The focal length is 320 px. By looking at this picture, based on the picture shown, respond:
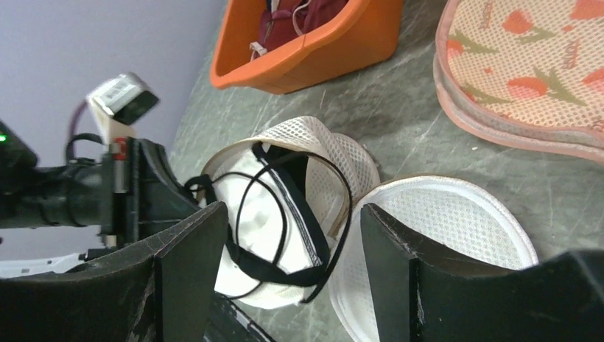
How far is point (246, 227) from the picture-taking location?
0.962 ft

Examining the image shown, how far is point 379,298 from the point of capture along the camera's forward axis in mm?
111

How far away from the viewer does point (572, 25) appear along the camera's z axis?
22.0cm

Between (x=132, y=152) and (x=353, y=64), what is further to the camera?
(x=353, y=64)

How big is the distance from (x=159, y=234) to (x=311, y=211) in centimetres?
17.5

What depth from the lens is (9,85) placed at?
0.62 metres

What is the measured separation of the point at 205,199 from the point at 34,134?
1.861ft

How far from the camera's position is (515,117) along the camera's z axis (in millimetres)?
221

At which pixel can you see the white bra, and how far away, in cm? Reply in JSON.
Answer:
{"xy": [264, 214], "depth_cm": 28.3}

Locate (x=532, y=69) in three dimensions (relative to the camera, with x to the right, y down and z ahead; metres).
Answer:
(0.173, -0.076, 0.234)

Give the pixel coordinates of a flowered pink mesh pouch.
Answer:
[533,74]

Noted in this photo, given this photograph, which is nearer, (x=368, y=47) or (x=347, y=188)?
(x=347, y=188)

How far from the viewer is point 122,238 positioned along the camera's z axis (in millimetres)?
280

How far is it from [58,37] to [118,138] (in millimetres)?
554

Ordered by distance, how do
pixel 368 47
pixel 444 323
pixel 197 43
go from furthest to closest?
1. pixel 197 43
2. pixel 368 47
3. pixel 444 323

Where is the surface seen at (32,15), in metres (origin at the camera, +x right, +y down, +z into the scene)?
(-0.532, -0.306, 0.628)

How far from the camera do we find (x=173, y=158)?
0.78 metres

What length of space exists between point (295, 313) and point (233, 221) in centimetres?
14.0

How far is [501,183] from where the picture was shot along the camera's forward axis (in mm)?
247
